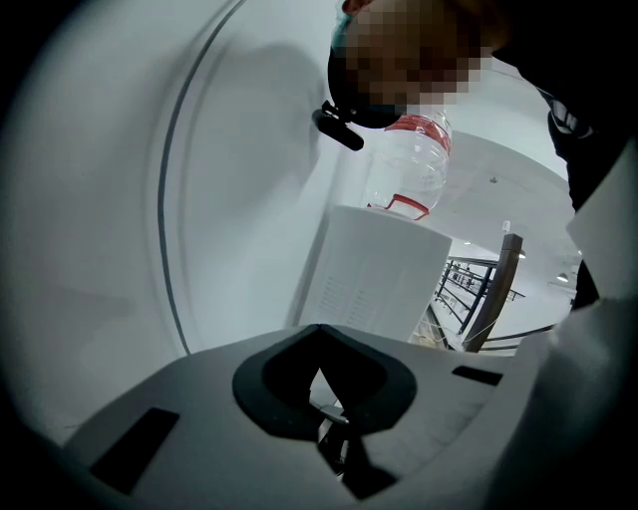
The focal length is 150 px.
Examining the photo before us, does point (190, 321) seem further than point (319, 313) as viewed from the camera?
No

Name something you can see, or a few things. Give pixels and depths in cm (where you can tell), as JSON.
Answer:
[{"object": "white box", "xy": [379, 284], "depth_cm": 30.0}, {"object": "water bottle", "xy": [409, 169]}]

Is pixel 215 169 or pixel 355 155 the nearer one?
pixel 215 169

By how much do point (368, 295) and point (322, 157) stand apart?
0.306m

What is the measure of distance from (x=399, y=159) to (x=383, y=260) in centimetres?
24.7

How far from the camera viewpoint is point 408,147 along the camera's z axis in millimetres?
276

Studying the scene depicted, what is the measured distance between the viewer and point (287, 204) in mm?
247

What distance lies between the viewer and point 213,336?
0.629 ft

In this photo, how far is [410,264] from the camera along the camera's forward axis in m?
0.268

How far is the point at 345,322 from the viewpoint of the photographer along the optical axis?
0.339m

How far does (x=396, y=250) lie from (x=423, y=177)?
19.4 cm

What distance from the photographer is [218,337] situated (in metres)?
0.201

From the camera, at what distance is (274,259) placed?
267 millimetres

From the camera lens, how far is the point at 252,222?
20.1cm

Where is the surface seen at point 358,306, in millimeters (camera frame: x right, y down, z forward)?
(90, 121, 323)

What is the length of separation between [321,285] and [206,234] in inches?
10.94

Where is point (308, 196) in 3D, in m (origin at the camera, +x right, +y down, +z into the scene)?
(-0.020, -0.111, 0.286)

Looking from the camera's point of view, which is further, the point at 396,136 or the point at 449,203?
the point at 449,203
